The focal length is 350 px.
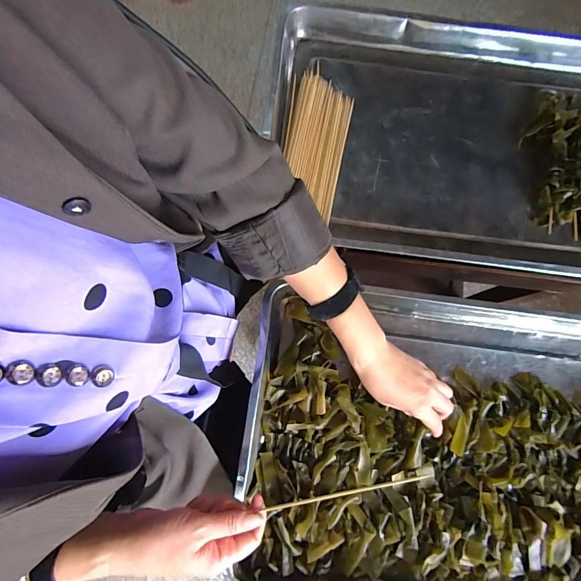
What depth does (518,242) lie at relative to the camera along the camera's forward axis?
515 millimetres

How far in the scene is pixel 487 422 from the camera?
0.464 metres

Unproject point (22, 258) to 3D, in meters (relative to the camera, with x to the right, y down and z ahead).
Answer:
(-0.125, -0.014, 0.173)

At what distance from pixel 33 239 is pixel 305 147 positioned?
44.9 cm

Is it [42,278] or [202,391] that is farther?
[202,391]

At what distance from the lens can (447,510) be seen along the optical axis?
435 mm

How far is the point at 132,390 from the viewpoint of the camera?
0.237 m

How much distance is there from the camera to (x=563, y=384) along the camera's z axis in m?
0.465

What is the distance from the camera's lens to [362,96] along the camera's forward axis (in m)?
0.581

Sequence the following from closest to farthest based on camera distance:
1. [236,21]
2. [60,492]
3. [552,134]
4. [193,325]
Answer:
[60,492], [193,325], [552,134], [236,21]

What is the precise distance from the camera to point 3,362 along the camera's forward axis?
18.5cm

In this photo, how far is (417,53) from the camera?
23.01 inches

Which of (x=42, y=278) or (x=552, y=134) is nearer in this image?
(x=42, y=278)

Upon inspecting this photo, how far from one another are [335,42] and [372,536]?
0.751 m

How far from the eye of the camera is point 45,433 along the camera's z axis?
20.8 centimetres

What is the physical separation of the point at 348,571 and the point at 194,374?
316 mm

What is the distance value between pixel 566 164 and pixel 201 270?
559 millimetres

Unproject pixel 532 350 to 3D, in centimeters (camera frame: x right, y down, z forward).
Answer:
(35.5, 8.8, 47.9)

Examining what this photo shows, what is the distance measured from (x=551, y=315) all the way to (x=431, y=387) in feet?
0.704

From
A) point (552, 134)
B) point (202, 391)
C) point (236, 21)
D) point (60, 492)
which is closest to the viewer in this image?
point (60, 492)

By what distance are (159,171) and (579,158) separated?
1.955ft

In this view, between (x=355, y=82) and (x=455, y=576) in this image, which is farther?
(x=355, y=82)

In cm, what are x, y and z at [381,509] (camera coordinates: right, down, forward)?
(11.9, 28.5, 43.1)
